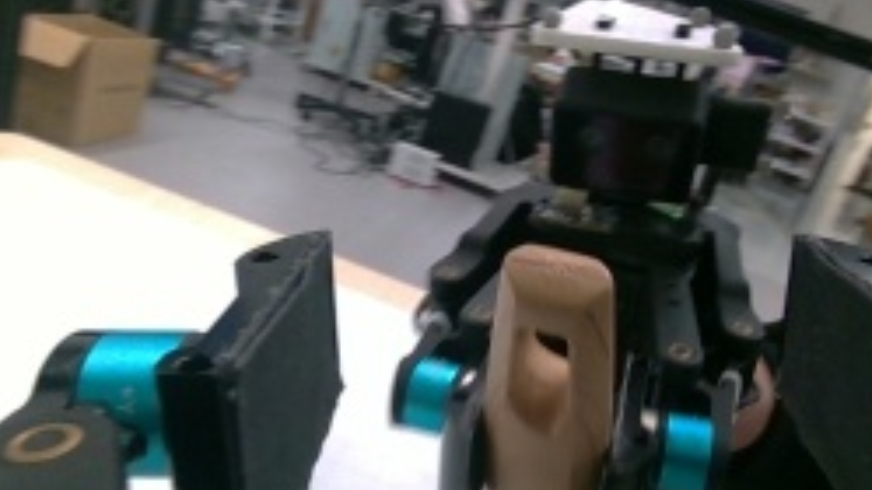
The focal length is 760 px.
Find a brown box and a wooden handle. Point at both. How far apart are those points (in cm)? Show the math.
Brown box: pixel (85, 68), depth ≈ 231.7 cm
Wooden handle: pixel (551, 411), depth ≈ 12.8 cm
Difference across the image ≈ 137.3 cm
Depth difference = 231.7 − 12.8 = 218.9 cm
Total distance = √(difference across the image² + depth difference²) = √(137.3² + 218.9²) = 258.4 cm
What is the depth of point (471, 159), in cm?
350.1
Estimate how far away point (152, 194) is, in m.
0.662
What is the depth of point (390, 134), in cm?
367.6
